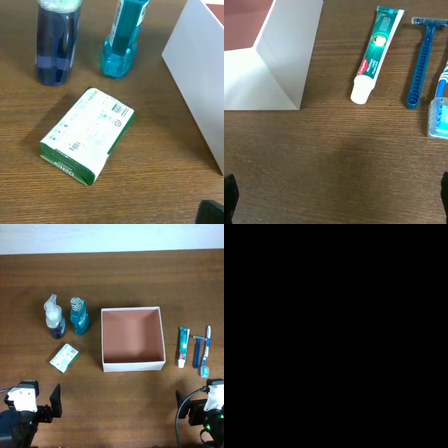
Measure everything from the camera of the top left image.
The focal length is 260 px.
need width of the green-white box at column 86, row 134
0.054 meters
